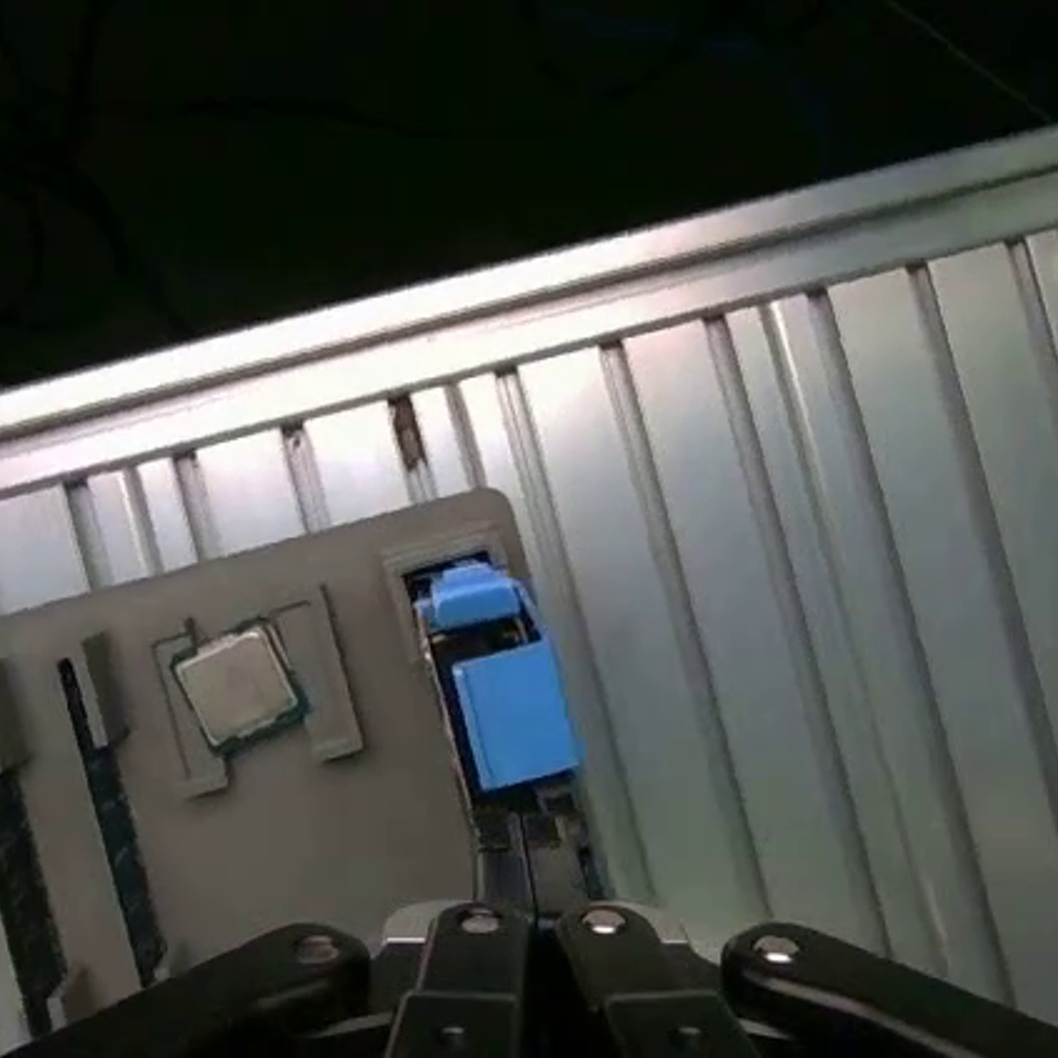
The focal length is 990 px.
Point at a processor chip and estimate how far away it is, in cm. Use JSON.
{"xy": [243, 694], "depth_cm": 33.3}
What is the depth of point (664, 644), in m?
0.360
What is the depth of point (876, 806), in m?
0.361
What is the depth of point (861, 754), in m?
0.361
